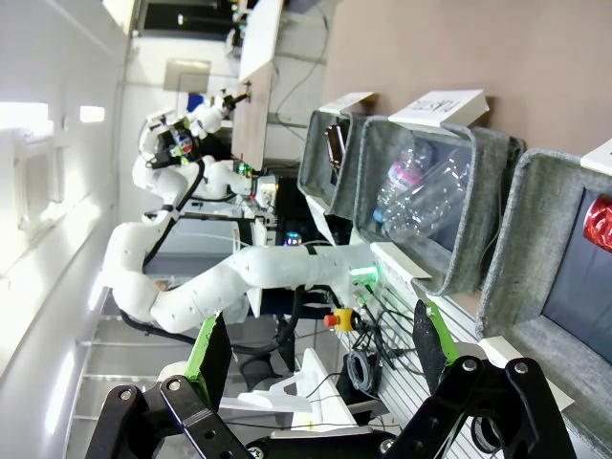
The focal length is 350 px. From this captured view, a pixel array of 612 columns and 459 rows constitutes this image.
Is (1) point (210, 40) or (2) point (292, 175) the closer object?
(2) point (292, 175)

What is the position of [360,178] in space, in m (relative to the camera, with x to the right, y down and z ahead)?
(0.099, -0.107, 0.636)

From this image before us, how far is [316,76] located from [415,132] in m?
2.189

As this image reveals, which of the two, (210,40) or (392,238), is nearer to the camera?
(392,238)

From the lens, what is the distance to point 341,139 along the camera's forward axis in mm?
814

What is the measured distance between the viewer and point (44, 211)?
2520 mm

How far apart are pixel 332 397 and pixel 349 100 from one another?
0.842 m

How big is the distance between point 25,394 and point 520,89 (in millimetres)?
3160

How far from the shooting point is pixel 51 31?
2112 millimetres

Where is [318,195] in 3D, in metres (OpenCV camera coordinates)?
(0.032, -0.106, 0.910)

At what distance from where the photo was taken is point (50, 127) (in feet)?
8.121

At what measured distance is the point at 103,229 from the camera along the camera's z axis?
14.820ft

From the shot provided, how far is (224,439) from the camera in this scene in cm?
7.8

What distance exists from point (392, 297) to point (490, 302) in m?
0.546

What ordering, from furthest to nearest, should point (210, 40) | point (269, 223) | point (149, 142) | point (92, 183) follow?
point (210, 40) → point (92, 183) → point (269, 223) → point (149, 142)

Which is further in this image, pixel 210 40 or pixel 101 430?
pixel 210 40

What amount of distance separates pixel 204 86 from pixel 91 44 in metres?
2.070

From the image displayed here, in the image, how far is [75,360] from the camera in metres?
3.012

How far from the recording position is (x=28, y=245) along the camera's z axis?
7.186 feet

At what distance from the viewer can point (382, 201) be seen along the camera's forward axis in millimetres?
617

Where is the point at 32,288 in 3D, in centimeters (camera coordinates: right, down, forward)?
(-222.6, 42.3, 218.0)

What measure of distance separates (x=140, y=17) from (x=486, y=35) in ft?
19.150

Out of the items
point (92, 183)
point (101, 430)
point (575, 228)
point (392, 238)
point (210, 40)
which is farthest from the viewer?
point (210, 40)
